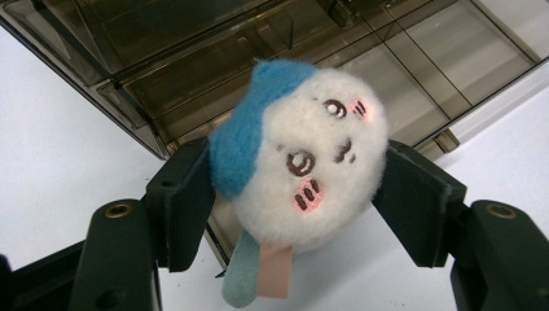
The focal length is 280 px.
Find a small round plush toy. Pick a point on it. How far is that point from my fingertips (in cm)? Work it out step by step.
Where the fingertips would meet: pixel (299, 160), depth ≈ 11.2 cm
Small round plush toy: pixel (299, 140), depth ≈ 7.1 cm
Ahead = object depth - fingertip depth = 7.1 - 11.2 = -4.1 cm
Right of the fingertips ≈ -0.4 cm
Down from the fingertips ≈ -0.6 cm
Straight-line distance = √(ahead² + right² + down²) = √((-4.1)² + (-0.4)² + (-0.6)²) = 4.2 cm
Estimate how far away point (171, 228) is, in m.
0.068
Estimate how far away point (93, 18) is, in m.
0.074
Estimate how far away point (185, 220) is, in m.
0.072
